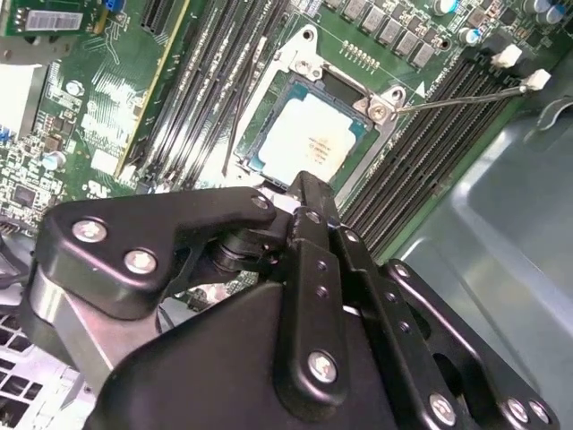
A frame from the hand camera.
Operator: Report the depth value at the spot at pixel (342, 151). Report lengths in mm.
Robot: 196 mm
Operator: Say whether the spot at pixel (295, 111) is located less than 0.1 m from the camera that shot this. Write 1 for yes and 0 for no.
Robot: 0
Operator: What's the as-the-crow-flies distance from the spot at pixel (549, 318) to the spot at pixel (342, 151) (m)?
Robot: 0.119 m
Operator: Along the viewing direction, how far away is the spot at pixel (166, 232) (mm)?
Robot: 78 mm
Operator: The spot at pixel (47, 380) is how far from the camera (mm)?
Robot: 224 mm
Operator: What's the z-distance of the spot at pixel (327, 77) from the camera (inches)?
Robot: 7.2 in
